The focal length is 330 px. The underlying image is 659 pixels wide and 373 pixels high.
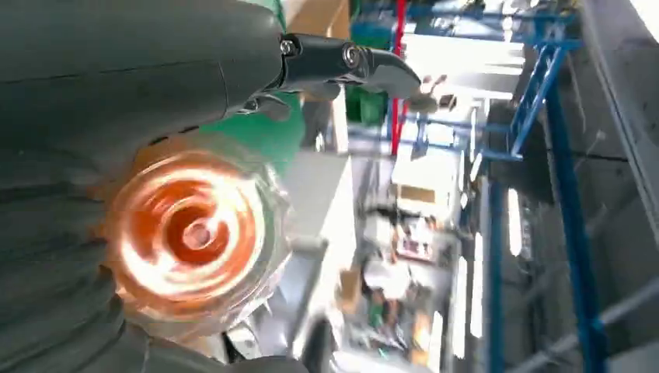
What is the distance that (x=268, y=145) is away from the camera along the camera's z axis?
85.7 cm

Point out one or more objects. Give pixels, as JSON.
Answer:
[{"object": "clear cap", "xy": [186, 234]}]

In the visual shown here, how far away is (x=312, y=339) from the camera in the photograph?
1.606 meters
